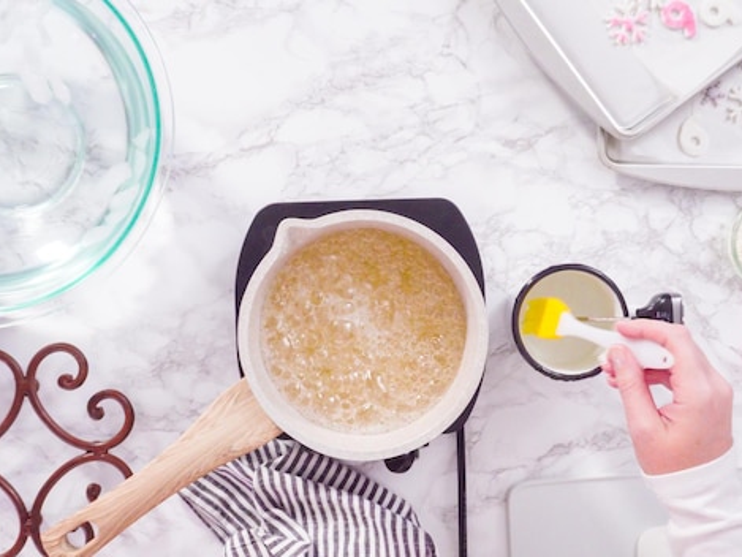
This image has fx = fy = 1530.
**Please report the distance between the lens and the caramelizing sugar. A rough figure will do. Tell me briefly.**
That's 98 cm.

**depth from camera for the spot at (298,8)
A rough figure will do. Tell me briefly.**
Depth: 103 cm.

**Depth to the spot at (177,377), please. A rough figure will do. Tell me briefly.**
That's 104 cm.

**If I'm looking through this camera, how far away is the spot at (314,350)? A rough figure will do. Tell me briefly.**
Maybe 97 cm.

